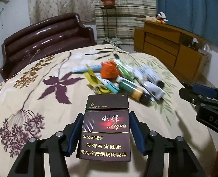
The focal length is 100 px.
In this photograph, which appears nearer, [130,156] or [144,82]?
[130,156]

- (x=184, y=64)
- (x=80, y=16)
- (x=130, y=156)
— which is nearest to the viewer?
(x=130, y=156)

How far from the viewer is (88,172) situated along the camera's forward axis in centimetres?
9.2

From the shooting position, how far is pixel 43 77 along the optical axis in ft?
0.881

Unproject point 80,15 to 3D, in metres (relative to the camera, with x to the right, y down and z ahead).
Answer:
(-0.661, -1.747, 1.791)

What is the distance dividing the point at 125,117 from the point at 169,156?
6.6 cm

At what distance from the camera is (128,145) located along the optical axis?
0.085 m

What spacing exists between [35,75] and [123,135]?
0.350m

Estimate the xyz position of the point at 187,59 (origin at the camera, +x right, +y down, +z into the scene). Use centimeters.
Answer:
(98.2, -37.5, 89.3)

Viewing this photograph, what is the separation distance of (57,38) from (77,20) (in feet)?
2.114

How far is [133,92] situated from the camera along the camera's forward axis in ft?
0.587

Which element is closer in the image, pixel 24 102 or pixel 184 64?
pixel 24 102

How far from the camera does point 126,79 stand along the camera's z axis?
0.223 m

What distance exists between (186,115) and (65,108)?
24.2 cm

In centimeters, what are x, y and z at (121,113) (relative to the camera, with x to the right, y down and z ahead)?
(1.4, 2.9, 11.2)

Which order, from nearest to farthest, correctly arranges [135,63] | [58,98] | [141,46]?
[58,98]
[135,63]
[141,46]

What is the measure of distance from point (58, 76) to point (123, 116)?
236 millimetres

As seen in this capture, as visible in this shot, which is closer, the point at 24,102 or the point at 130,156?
the point at 130,156

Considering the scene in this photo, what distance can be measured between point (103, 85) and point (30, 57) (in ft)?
5.993

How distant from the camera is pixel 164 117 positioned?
150mm

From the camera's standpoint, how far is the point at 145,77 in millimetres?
209

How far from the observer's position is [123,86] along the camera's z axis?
0.625ft

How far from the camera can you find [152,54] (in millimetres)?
1481
